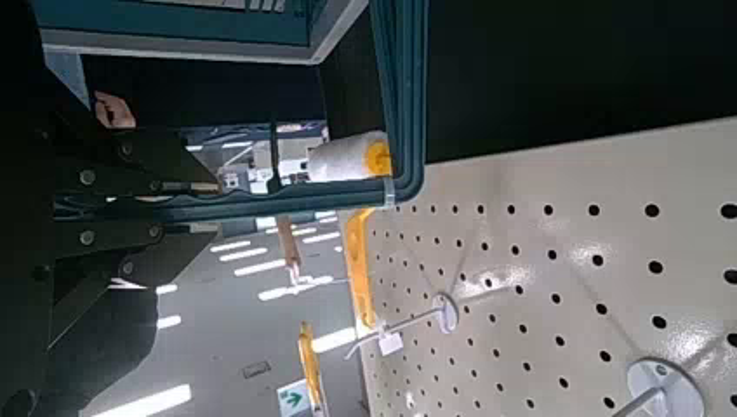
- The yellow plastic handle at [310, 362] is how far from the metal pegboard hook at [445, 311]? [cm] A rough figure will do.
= 20
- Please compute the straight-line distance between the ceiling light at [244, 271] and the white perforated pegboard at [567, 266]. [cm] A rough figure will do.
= 398
